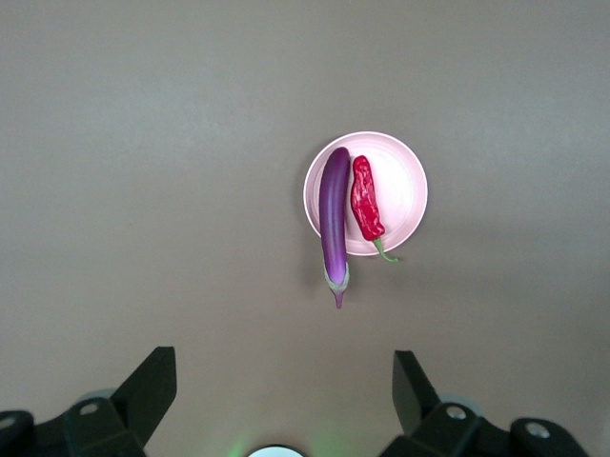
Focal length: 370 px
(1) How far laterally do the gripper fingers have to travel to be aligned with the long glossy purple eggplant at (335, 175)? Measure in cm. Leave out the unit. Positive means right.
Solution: +5.2
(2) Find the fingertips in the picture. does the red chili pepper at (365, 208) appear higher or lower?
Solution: higher
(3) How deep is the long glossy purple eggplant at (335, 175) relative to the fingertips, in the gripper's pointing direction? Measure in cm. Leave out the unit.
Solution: 40.4
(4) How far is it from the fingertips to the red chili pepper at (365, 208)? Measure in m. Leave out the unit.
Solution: 0.434
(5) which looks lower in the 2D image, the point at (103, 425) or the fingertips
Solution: the point at (103, 425)
